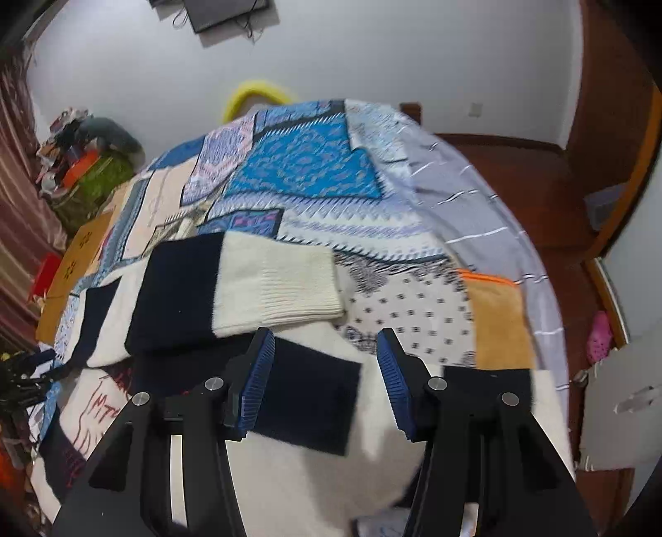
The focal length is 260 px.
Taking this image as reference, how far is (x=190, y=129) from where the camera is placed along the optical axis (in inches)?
48.23

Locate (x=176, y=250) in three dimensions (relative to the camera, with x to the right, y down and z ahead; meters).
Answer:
(-0.152, -0.025, 0.233)

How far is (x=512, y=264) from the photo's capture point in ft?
0.956

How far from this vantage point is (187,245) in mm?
235

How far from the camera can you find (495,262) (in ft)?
0.988

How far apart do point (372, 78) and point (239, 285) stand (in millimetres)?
1365

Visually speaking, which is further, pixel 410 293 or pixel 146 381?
pixel 410 293

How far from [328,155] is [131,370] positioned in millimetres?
464

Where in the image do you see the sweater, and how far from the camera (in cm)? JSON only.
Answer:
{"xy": [289, 455], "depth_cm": 16.2}

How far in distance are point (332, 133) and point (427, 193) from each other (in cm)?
23.0

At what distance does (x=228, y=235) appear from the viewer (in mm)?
243

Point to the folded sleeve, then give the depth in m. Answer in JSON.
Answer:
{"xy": [231, 289], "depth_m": 0.231}

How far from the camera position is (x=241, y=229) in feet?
1.027

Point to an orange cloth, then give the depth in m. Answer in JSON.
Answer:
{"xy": [502, 322], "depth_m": 0.242}

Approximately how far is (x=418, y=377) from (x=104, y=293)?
15.58 inches

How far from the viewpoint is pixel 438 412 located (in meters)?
0.063

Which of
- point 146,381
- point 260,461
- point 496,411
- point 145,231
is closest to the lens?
point 496,411

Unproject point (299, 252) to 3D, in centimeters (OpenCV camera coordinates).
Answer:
(-2.5, -2.3, 26.6)

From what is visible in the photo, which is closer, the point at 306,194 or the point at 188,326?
the point at 188,326

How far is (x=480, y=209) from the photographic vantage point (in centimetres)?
33.8
